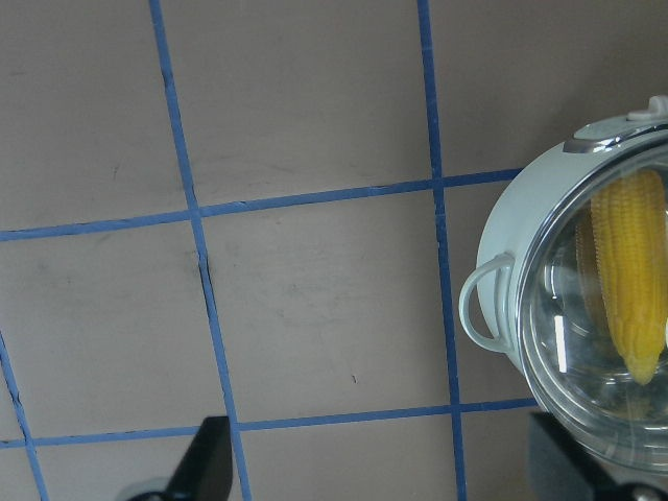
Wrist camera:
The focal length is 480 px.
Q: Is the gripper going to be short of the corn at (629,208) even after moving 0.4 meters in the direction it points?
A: Nope
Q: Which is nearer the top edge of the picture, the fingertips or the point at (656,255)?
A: The point at (656,255)
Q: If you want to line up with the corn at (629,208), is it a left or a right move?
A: Right
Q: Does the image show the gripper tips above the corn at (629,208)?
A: Nope
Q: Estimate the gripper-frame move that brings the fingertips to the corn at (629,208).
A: 0.210 meters right, 0.069 meters up and 0.212 meters forward
